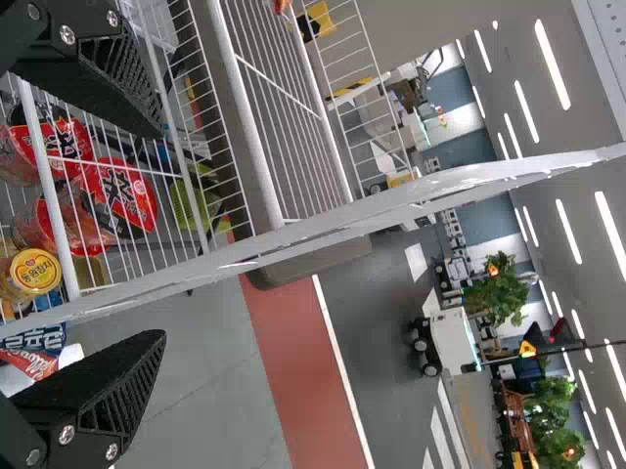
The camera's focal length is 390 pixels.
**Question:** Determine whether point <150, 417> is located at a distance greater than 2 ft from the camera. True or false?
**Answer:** true

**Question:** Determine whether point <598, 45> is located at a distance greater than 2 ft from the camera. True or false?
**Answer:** false

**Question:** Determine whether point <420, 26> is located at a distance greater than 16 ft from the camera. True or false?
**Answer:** false

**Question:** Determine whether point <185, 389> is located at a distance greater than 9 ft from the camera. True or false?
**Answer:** false

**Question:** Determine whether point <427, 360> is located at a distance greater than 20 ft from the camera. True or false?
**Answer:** false

